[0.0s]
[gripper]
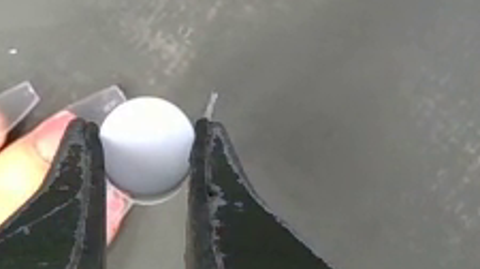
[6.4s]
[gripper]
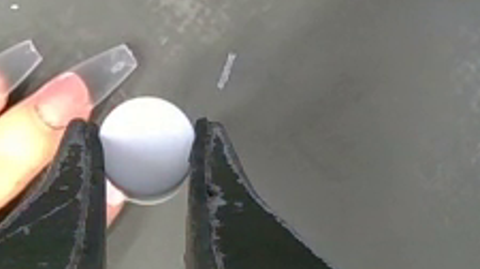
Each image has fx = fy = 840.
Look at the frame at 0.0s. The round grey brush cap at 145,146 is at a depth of 130 millimeters.
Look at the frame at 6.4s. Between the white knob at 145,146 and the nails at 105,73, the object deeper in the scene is the nails.
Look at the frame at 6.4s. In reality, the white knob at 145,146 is 14 millimeters wide.
